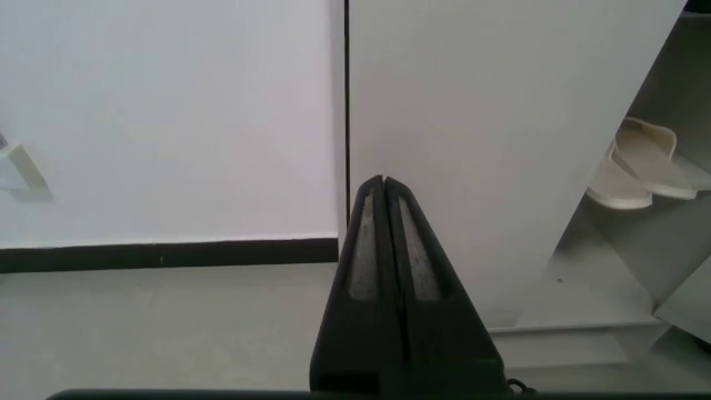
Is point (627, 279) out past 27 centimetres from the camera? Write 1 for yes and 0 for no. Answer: 1
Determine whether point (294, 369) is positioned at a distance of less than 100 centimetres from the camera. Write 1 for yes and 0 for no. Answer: 1
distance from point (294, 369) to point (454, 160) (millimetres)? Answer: 475 millimetres
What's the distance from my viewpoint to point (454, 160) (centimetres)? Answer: 32.1 centimetres
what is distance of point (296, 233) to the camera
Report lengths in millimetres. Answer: 740 millimetres
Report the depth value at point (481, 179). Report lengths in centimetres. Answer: 33.9 centimetres
